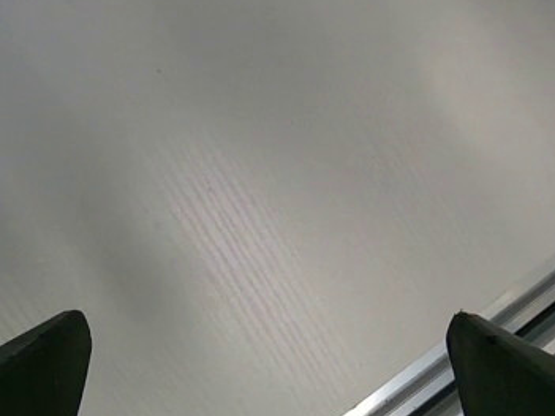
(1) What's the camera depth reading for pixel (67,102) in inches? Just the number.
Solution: 12.2
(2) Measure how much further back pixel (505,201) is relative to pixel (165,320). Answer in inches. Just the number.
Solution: 2.2
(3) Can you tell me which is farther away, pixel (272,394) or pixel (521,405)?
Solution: pixel (272,394)
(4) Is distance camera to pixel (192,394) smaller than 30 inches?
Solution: yes
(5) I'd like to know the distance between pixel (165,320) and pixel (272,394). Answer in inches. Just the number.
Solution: 2.9
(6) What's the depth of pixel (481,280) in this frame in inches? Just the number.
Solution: 14.6
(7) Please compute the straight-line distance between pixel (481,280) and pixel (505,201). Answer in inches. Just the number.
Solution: 2.0
